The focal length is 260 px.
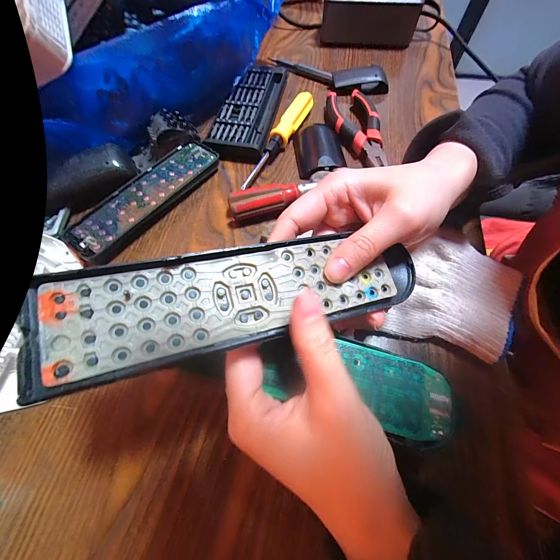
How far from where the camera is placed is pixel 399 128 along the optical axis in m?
0.304

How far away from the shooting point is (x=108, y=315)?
11.2 cm

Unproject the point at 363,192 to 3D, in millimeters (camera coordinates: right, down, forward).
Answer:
(48, -50, 149)

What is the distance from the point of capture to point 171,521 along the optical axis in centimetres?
14.9

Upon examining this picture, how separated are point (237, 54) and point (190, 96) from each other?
0.075 m

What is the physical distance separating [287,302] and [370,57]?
0.412 metres

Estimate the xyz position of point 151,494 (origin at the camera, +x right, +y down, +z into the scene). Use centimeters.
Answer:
(-7.6, 12.6, 15.5)

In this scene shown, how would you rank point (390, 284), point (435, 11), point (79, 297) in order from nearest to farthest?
point (79, 297) → point (390, 284) → point (435, 11)

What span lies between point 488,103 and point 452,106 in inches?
4.45

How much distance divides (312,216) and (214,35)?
0.816ft

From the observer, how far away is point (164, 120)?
0.260 m

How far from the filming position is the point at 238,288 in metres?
0.133

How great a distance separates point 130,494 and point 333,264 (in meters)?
0.180

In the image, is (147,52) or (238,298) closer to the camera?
(238,298)

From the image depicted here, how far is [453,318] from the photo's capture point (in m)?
0.190

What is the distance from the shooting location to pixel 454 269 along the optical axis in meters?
0.209

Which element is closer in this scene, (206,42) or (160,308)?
(160,308)

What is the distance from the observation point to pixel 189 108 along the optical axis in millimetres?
293

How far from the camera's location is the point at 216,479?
0.159 meters

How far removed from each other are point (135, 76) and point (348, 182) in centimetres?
25.0

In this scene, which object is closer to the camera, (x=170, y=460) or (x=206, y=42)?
(x=170, y=460)

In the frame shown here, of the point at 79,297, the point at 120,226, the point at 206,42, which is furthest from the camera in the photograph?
the point at 206,42

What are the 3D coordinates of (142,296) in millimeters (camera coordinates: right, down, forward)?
(-62, 7, 119)
